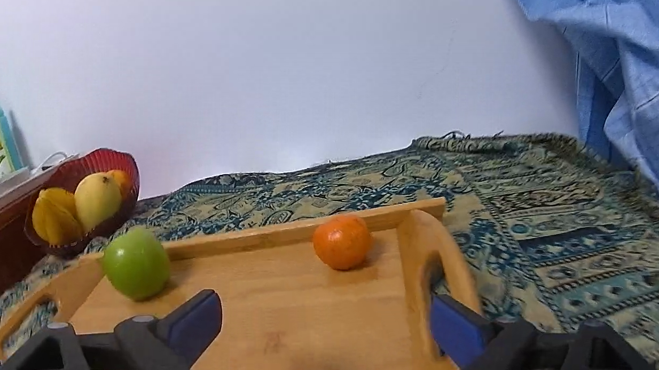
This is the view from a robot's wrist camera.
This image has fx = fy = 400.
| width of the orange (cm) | 4 |
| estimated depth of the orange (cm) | 28 |
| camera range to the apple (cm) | 30 |
